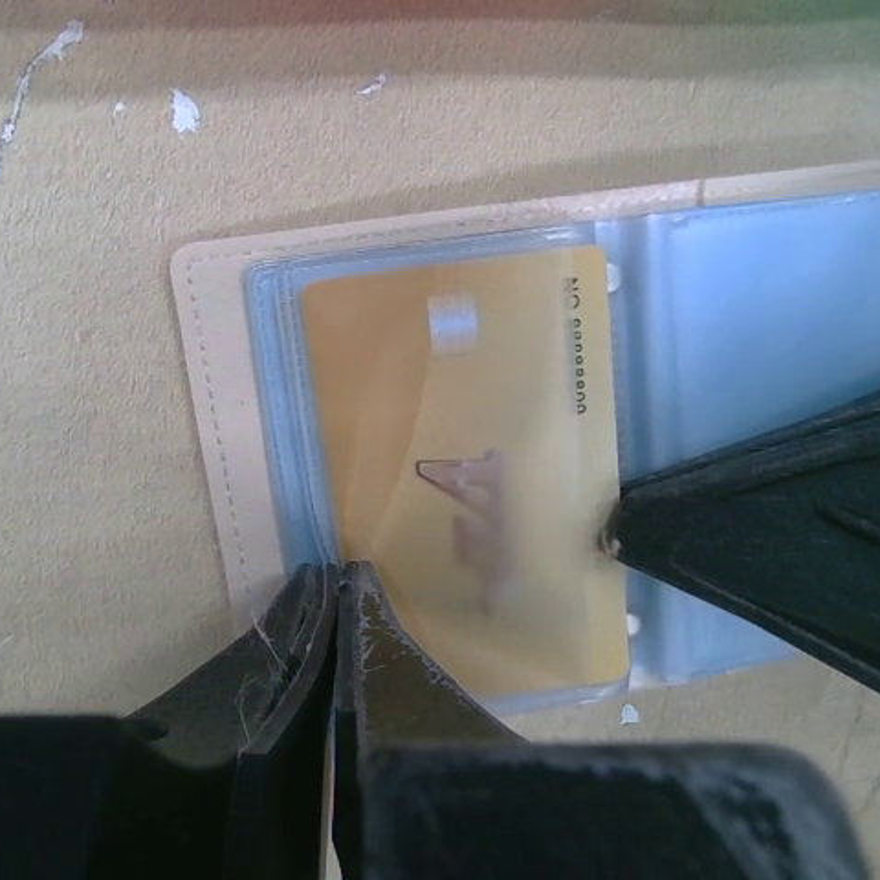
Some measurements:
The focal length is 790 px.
1. Looking at the image, are the gripper's fingertips to the left or to the right of the gold card at pixel (453, 477)?
Left
2. From the gripper's point of view, is the card holder at pixel (213, 422) at most 2 cm off center from its aim line?
Nope
